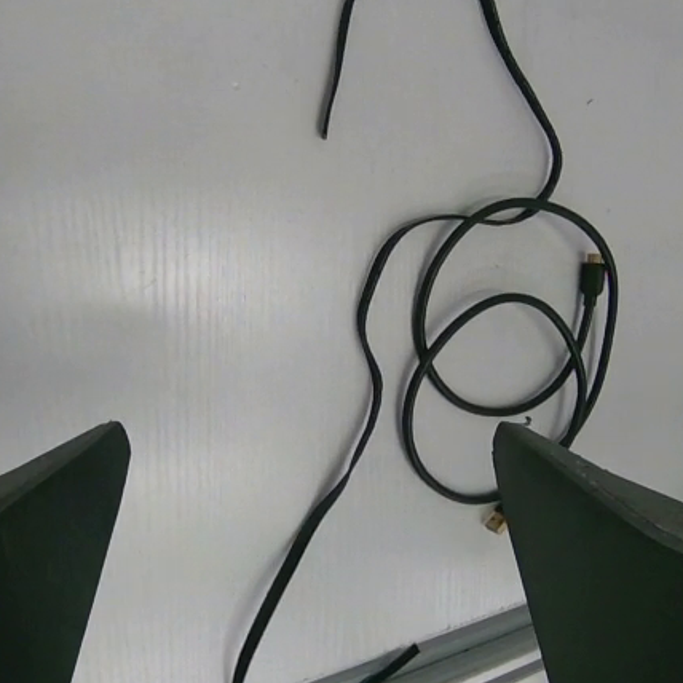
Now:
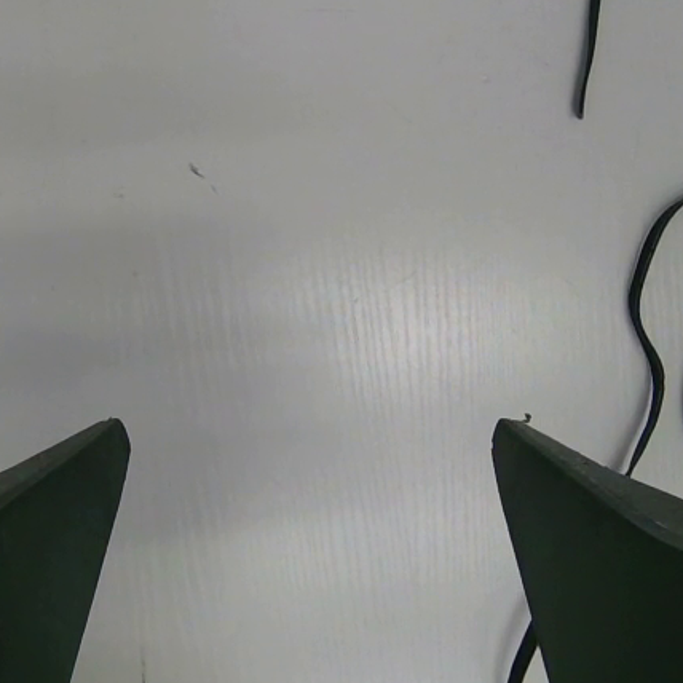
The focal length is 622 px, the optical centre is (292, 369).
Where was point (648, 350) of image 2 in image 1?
[371, 361]
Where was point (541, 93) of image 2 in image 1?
[289, 109]
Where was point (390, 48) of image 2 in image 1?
[134, 34]
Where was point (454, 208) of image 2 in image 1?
[197, 215]
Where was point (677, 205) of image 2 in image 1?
[403, 230]
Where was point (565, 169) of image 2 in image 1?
[307, 187]
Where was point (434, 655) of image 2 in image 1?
[164, 652]
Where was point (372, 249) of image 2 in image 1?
[107, 252]
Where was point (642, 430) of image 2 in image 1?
[363, 430]
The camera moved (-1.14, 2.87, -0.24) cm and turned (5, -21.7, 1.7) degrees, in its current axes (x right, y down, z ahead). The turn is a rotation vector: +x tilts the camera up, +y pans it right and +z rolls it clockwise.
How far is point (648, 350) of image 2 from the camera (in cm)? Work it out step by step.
Match in image 1: (371, 361)
Lens distortion: too large to triangulate
Depth ≈ 28.6 cm
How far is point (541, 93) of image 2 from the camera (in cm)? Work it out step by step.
Match in image 1: (289, 109)
Lens distortion: too large to triangulate
Depth ≈ 27.4 cm
